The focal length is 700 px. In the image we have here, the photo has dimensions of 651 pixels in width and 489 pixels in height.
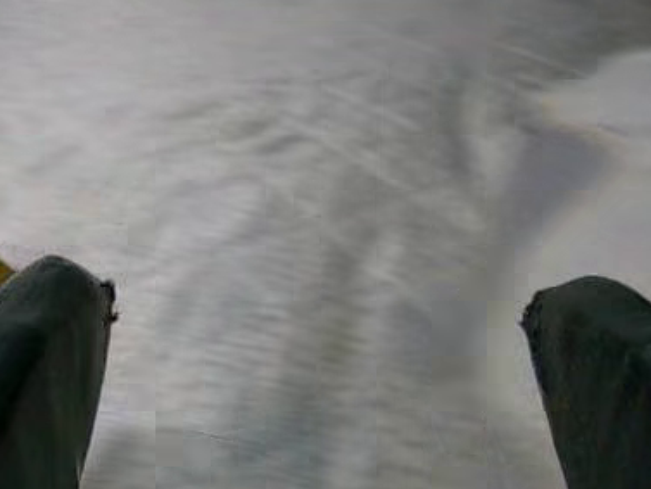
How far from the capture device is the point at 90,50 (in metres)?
0.983

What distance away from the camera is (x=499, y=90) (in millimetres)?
831

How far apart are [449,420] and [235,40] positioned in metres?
0.744

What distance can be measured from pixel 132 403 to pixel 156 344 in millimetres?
53

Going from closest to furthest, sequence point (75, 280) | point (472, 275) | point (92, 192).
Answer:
point (75, 280), point (472, 275), point (92, 192)

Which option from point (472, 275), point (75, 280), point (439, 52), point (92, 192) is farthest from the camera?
point (439, 52)

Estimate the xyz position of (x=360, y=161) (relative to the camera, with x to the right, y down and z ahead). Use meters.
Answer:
(0.031, -0.079, 0.685)

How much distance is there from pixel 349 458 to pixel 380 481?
0.83 inches

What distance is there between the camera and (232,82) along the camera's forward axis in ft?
2.839

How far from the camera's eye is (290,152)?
70.0 cm

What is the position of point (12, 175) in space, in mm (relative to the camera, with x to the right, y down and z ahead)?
(-303, -67, 662)

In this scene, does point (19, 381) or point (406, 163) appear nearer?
point (19, 381)

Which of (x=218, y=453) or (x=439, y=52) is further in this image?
(x=439, y=52)

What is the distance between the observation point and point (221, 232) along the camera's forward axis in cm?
57.3

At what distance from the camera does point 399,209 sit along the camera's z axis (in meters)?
0.606

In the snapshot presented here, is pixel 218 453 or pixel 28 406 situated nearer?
pixel 28 406

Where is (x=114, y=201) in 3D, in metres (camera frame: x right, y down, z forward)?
(-0.189, -0.038, 0.617)

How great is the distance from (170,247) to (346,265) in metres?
0.140

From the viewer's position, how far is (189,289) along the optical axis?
507 mm

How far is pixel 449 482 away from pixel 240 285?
21.1 cm

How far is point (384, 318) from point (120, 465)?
0.200m

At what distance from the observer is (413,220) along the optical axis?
59.2 cm

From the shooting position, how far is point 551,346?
96mm
